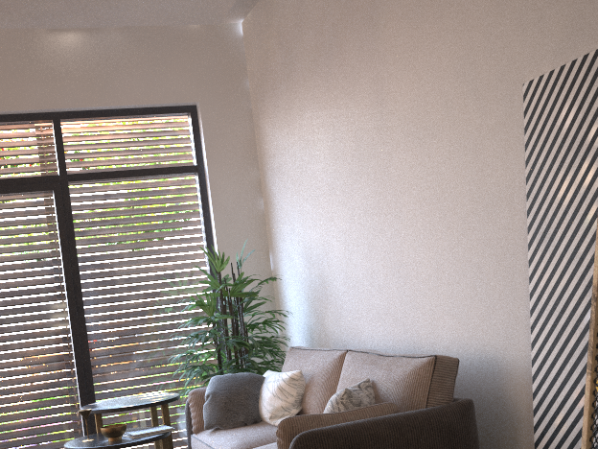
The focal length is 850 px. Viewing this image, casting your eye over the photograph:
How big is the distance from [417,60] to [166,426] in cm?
297

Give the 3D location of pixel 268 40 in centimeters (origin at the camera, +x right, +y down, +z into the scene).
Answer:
(-23, -138, 661)

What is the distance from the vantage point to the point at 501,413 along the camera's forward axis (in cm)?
394

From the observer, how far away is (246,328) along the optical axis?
6.24 metres

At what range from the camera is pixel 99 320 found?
671 centimetres

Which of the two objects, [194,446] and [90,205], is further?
[90,205]

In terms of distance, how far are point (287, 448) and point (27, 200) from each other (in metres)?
3.83

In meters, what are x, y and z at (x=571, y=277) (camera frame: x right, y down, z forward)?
(1.04, 0.20, 3.26)

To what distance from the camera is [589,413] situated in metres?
2.94

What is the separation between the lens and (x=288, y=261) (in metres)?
6.63

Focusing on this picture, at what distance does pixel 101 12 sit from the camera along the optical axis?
244 inches

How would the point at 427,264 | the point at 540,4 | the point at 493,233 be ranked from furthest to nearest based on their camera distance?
the point at 427,264, the point at 493,233, the point at 540,4

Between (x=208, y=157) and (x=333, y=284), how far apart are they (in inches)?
71.7

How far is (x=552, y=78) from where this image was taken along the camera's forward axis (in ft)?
11.2

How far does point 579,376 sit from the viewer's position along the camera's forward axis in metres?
3.20

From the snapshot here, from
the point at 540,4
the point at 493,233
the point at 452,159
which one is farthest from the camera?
the point at 452,159

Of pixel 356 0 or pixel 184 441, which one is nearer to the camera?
pixel 356 0

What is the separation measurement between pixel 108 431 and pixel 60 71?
9.44 ft

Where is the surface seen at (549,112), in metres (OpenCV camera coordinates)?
(0.99, -0.43, 3.43)

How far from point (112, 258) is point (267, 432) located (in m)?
2.55

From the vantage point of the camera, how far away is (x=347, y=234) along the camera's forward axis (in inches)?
216

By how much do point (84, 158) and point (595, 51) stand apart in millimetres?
4592

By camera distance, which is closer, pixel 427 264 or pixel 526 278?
pixel 526 278
